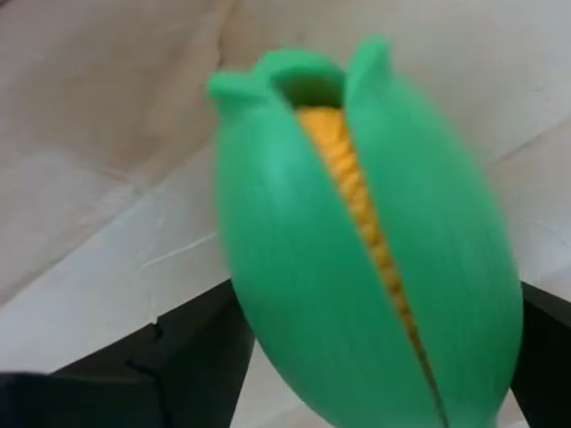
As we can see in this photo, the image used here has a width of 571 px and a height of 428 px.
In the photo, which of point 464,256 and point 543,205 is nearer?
point 464,256

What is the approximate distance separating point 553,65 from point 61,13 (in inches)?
4.67

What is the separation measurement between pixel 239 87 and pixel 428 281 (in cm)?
5.1

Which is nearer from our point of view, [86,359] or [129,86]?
[86,359]

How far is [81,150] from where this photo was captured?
0.111 metres

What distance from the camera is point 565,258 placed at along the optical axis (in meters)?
0.138

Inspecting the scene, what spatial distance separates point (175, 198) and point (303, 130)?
0.184 feet

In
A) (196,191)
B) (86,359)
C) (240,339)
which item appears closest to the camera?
(86,359)

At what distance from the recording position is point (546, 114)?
0.359 ft

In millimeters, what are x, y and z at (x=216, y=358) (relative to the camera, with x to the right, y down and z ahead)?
(-13, 27, 80)

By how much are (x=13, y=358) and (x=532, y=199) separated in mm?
183

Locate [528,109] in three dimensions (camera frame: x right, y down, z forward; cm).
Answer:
(6.8, -2.9, 10.9)

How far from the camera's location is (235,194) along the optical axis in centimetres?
8.0

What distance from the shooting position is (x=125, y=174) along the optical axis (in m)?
0.115

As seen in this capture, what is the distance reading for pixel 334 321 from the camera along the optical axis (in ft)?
0.247

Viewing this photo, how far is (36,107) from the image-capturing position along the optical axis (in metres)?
0.104

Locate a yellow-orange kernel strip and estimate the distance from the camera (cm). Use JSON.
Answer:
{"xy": [360, 225], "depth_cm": 7.3}

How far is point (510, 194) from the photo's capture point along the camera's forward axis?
0.123m
